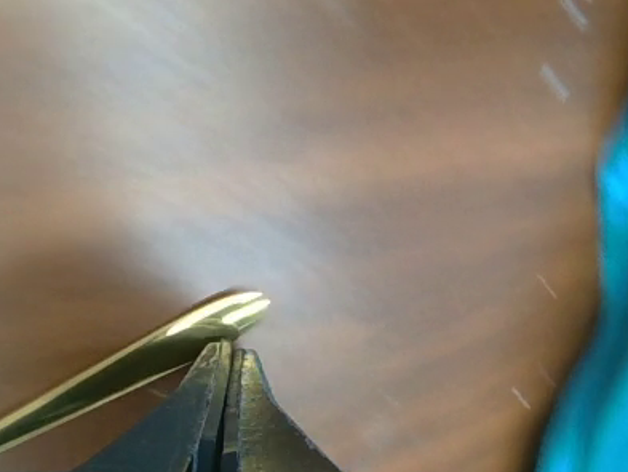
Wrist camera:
> Let me know the depth of point (67, 223). [centimeters]
12.6
> Let me know the depth of point (171, 464). [centimeters]
7.8
> Let me know the depth of point (248, 112). [centimeters]
13.9
> Let me know the depth of point (143, 258). [centimeters]
13.5
